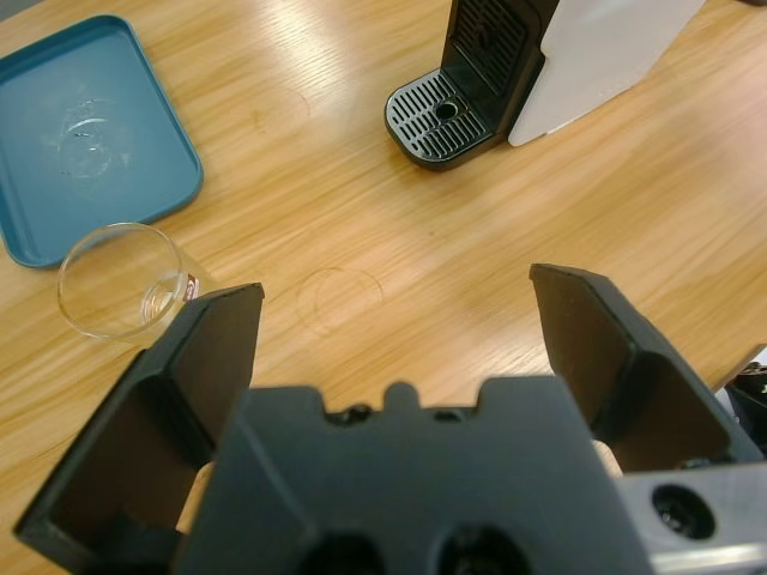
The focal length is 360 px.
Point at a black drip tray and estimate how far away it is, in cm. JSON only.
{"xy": [433, 120], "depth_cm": 31.9}
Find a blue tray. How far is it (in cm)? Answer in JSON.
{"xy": [97, 152], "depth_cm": 31.8}
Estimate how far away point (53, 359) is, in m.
0.28
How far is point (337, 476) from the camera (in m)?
0.05
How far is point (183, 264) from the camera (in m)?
0.24
